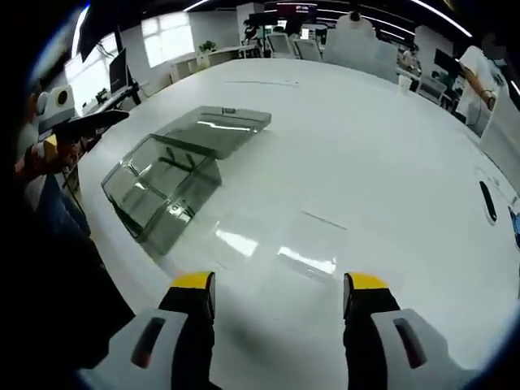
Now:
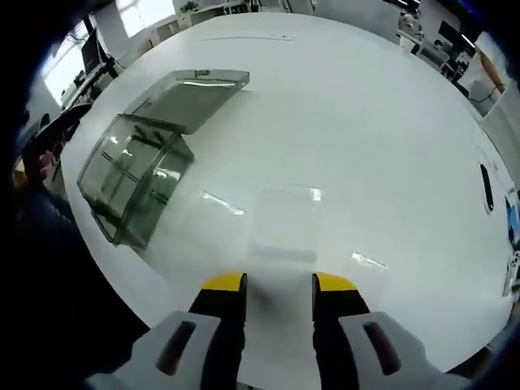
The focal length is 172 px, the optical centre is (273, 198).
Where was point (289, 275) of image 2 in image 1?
[309, 288]
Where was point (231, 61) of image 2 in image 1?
[253, 103]
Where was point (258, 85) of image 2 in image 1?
[278, 126]
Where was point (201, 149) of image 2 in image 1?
[229, 176]
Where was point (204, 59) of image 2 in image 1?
[228, 99]
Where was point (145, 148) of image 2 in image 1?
[173, 170]
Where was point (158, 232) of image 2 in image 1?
[180, 245]
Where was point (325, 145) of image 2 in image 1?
[338, 177]
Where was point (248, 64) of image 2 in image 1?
[268, 107]
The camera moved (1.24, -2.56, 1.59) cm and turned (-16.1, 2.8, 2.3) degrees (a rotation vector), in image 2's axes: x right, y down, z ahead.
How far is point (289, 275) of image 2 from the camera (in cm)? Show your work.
Match in image 1: (309, 288)
Lens distortion: too large to triangulate
Depth by eye: about 12.5 cm
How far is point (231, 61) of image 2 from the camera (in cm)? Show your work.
Match in image 1: (253, 103)
Lens distortion: too large to triangulate
Depth by eye: about 24.4 cm
